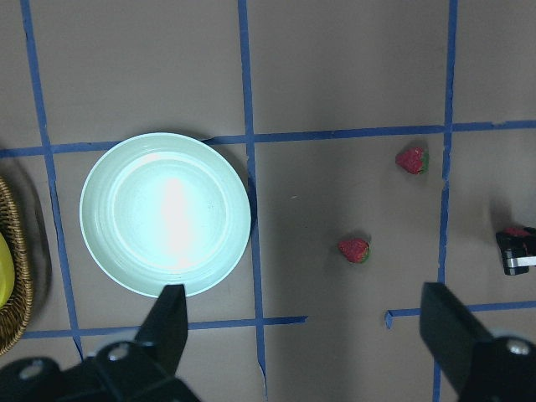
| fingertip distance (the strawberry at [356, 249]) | 0.324 m. |
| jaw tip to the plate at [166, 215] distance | 0.345 m. |
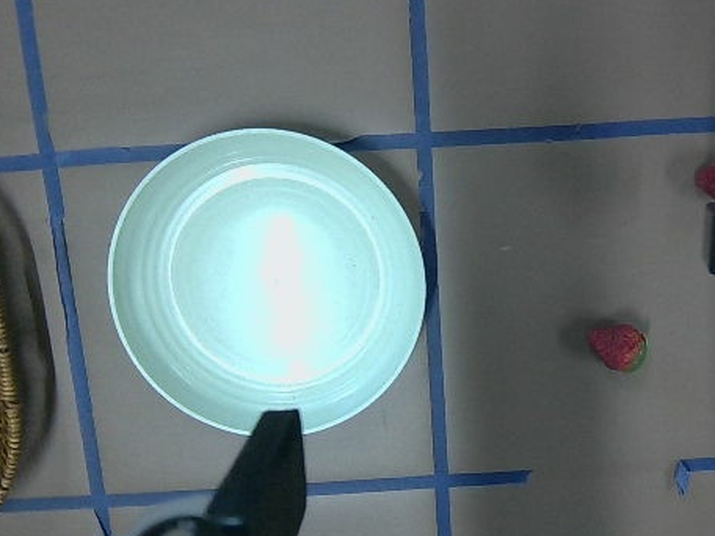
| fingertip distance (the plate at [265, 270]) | 0.348 m. |
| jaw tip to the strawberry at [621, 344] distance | 0.328 m. |
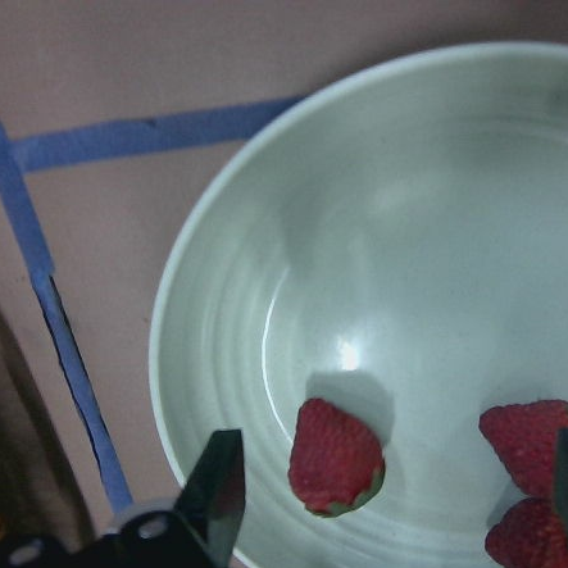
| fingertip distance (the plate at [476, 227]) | 0.067 m. |
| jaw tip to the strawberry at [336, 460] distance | 0.038 m. |
